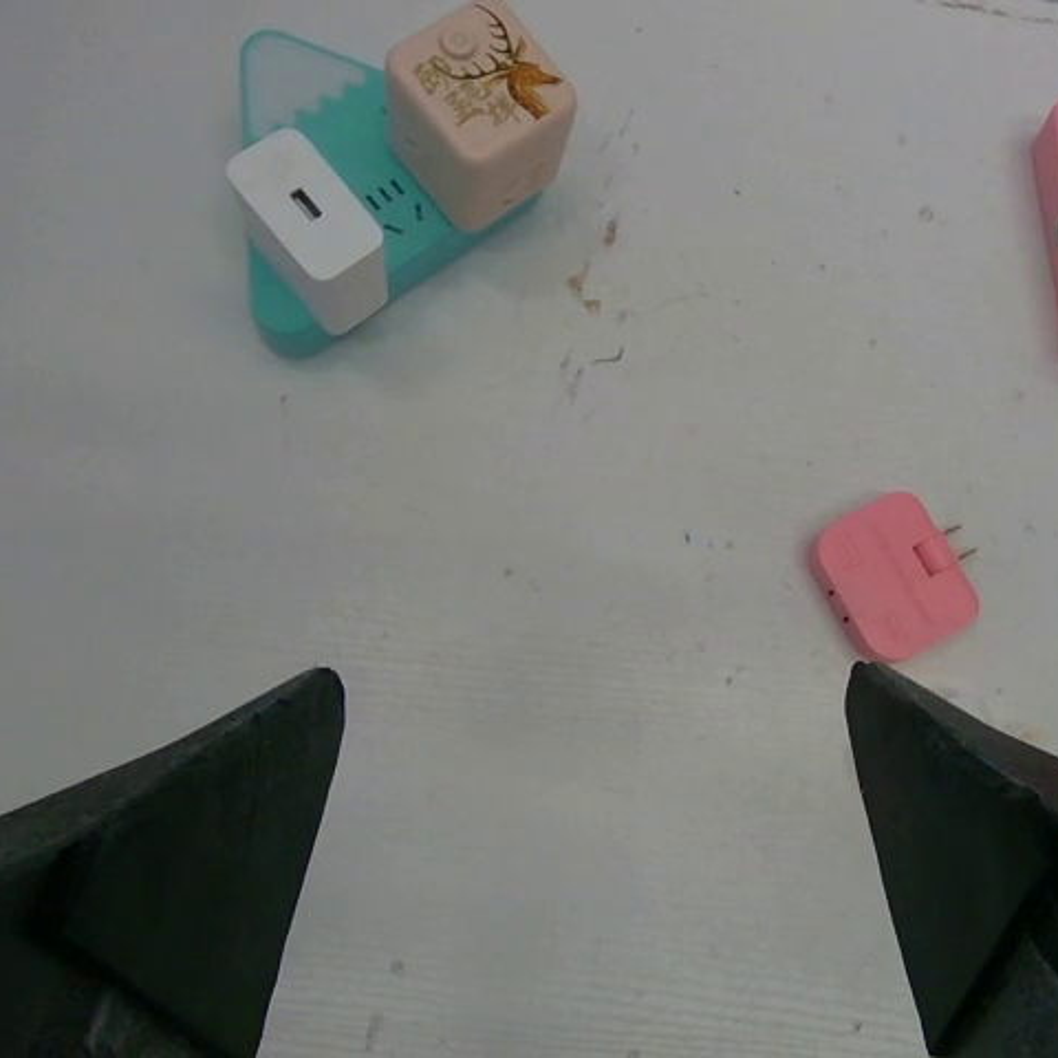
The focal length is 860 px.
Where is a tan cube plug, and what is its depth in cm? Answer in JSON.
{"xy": [477, 98], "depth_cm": 31.7}
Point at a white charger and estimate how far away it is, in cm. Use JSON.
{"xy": [305, 230], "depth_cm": 29.8}
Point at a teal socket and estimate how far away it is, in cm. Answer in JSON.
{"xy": [366, 150], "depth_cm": 35.9}
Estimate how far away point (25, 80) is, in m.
0.397
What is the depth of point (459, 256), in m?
0.396
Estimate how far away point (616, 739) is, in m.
0.344
